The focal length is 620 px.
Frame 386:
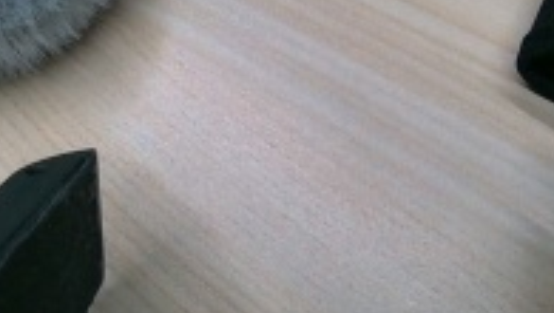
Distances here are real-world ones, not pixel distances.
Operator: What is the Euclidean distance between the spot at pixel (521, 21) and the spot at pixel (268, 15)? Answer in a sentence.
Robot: I get 5.4 cm.
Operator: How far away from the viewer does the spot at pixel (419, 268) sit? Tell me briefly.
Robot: Close to 10.5 cm.
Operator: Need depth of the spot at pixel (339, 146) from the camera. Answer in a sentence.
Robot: The camera is 11.7 cm from the spot at pixel (339, 146).
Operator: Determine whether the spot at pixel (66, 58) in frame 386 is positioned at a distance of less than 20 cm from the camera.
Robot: yes
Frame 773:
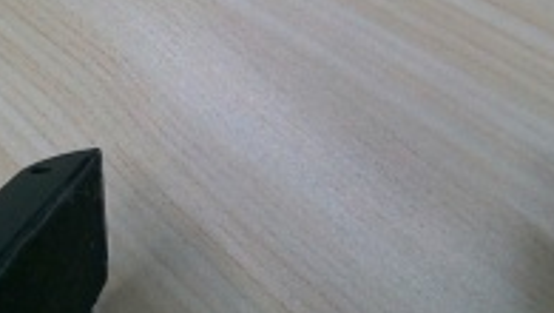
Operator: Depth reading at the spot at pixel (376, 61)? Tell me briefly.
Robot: Estimated at 12.7 cm.
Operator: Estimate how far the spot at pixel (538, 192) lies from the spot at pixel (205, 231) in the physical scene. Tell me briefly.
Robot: Just about 6.0 cm.
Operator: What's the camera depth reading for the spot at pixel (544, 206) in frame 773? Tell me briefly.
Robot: About 11.0 cm.
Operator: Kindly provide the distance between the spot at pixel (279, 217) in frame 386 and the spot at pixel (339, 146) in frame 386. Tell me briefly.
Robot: Looks like 1.8 cm.
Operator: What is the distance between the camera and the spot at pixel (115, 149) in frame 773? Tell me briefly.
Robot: Close to 11.9 cm.
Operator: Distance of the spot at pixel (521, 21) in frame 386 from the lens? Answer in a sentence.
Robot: It's roughly 13.0 cm from the lens.
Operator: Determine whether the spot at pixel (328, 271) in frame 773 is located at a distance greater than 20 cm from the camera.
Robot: no
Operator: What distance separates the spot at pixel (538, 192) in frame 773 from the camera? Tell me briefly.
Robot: Close to 11.2 cm.
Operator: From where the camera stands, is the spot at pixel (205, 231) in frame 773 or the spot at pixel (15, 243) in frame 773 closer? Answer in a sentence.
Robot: The spot at pixel (15, 243) in frame 773 is nearer the lens.
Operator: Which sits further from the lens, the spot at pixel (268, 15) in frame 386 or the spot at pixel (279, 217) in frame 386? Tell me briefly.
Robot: The spot at pixel (268, 15) in frame 386, by depth.
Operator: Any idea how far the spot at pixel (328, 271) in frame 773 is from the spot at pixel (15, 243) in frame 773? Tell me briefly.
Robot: Looks like 5.6 cm.
